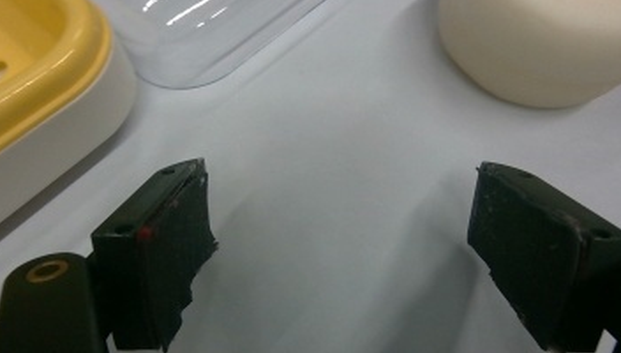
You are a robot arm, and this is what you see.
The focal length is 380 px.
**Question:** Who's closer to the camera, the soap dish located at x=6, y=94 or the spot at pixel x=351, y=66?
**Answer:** The soap dish located at x=6, y=94 is closer to the camera.

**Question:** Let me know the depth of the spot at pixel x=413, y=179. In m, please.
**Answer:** Close to 0.118 meters.

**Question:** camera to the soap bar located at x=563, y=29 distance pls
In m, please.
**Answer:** Around 0.098 meters.

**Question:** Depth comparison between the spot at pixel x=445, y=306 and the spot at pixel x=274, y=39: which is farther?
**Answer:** The more distant is the spot at pixel x=274, y=39.

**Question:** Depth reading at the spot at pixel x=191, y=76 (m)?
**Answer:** It's about 0.132 meters away.

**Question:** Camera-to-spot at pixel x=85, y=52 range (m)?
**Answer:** Approximately 0.091 meters.

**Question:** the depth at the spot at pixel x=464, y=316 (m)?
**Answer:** Its depth is about 0.101 meters.

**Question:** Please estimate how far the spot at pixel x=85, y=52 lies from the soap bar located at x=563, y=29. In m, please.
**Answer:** It comes to 0.120 meters.

